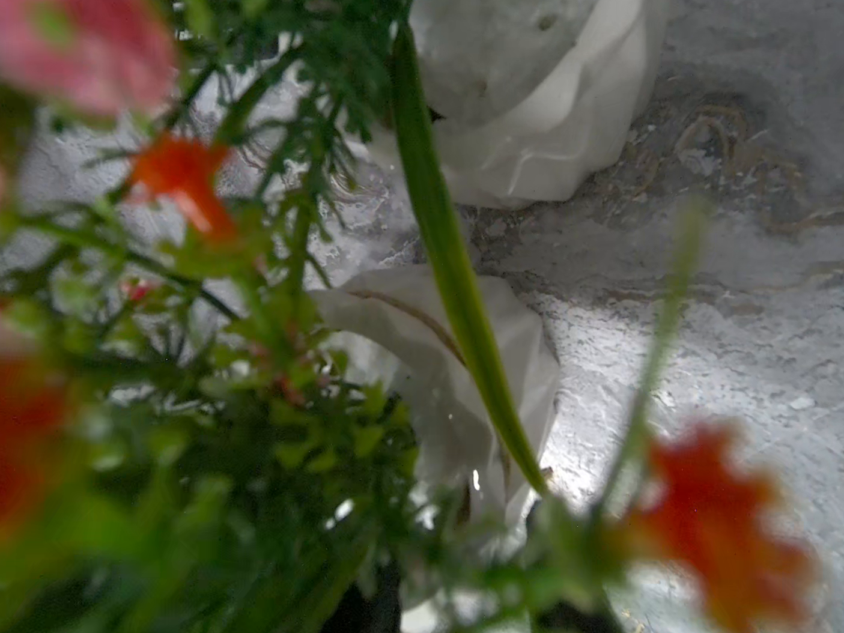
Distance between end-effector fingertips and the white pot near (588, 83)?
approximately 95 millimeters
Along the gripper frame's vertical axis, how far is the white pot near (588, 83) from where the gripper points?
88 millimeters up
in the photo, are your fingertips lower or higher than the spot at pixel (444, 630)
higher
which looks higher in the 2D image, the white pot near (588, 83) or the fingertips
the white pot near (588, 83)
